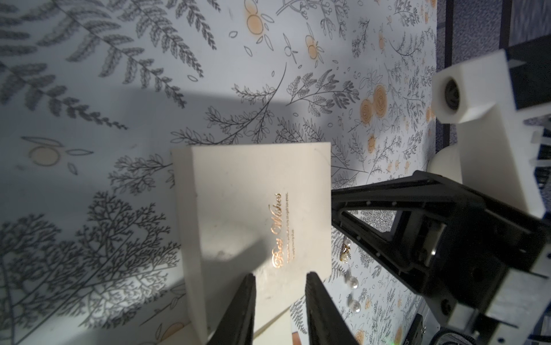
what move, relative to the hand itself, reaches the flowery table cloth located at 127,79
(Unit: inches) Roughly is fine. Leave out the unit. Use signs: + is left and down and forward. -> [3, -3, 1]
With respect to the gripper, is the cream jewelry box located at 253,193 located on the left or on the right? -> left
tell me up or down in the wrist image to point at the cream jewelry box located at 253,193 -> up
